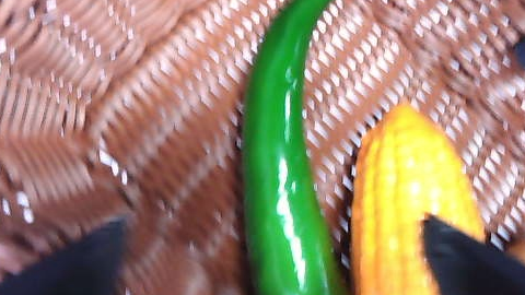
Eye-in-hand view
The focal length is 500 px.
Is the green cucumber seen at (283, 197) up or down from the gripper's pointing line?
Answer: down
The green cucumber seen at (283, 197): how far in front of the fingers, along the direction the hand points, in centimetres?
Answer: 6.2 cm
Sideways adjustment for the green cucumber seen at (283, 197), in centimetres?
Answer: right: 0.4 cm
